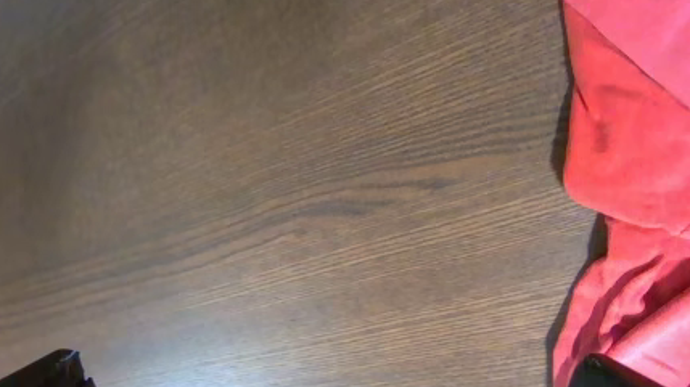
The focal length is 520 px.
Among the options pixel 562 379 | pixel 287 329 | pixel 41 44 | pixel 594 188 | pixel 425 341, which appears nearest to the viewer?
pixel 594 188

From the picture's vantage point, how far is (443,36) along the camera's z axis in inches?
11.15

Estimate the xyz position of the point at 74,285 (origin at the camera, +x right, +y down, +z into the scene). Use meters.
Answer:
(-0.224, 0.076, 0.424)

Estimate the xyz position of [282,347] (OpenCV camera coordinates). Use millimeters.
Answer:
(-43, 106, 359)

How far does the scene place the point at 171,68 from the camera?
1.150ft

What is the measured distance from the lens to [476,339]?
1.010 feet

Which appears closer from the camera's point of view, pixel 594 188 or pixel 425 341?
pixel 594 188

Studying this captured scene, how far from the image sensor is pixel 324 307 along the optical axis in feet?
1.120

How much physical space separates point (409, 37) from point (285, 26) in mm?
77

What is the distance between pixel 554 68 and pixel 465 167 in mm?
68

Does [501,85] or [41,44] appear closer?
[501,85]

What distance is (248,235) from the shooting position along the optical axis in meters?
0.352

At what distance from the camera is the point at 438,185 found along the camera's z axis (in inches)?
11.78

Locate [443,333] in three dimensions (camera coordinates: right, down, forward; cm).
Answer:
(5.9, 8.4, 31.5)

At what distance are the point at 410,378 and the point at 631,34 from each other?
0.227m

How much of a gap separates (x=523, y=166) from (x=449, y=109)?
0.163 feet

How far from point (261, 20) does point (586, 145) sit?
199 mm

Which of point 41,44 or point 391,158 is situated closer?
point 391,158

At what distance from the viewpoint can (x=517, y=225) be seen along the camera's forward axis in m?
0.288

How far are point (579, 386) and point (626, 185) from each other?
7.47 inches

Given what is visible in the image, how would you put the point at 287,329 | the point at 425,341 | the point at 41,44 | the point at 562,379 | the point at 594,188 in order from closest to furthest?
the point at 594,188, the point at 562,379, the point at 425,341, the point at 287,329, the point at 41,44

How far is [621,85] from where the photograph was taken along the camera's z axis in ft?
0.816

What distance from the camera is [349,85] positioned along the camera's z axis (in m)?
0.307
